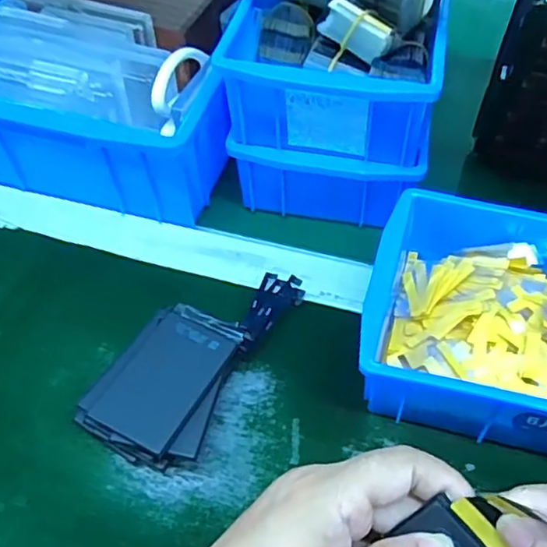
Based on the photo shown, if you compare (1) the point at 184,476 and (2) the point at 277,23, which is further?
(2) the point at 277,23

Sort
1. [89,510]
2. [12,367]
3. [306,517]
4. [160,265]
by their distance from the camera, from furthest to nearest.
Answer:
[160,265] > [12,367] > [89,510] > [306,517]

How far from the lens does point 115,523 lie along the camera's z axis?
31.8 cm

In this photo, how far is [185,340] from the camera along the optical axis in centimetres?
34.9

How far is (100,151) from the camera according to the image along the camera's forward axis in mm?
416

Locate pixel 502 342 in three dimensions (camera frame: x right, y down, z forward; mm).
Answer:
(133, 40, 344)

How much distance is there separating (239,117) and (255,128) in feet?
0.039

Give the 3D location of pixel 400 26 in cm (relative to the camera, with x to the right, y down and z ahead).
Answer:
(8.1, -15.5, 39.7)

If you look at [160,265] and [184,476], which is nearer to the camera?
[184,476]

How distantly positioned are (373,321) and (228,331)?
0.286ft

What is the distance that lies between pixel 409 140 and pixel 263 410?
186 mm

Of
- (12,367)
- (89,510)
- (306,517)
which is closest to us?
(306,517)

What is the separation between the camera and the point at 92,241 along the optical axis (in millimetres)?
447

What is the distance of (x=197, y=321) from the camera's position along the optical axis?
358mm

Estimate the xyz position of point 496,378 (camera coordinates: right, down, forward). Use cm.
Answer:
(12.4, 5.8, 32.7)

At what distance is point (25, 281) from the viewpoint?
0.422 metres

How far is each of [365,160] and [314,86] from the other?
57 mm

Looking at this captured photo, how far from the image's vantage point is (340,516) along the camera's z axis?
0.205 meters

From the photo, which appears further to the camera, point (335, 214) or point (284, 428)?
point (335, 214)

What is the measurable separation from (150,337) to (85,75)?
7.81 inches

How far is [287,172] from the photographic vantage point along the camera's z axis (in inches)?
16.74

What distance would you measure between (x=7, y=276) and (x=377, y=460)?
30.8cm

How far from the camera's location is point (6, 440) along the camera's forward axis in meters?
0.351
